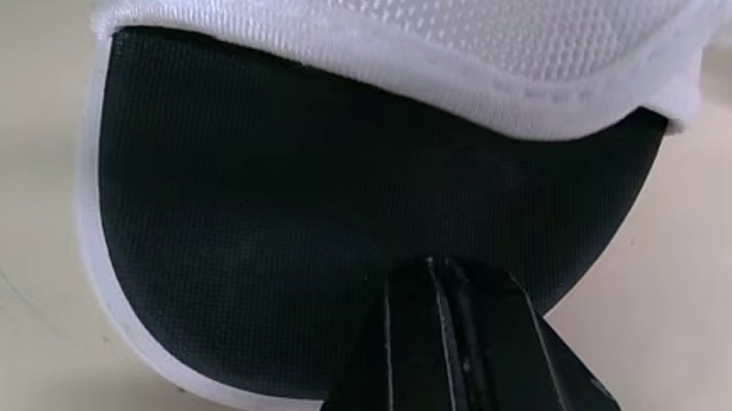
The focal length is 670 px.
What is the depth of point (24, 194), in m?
0.10
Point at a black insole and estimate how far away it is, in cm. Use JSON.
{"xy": [269, 184], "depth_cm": 9.7}
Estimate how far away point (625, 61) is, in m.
0.09
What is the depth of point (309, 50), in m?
0.08
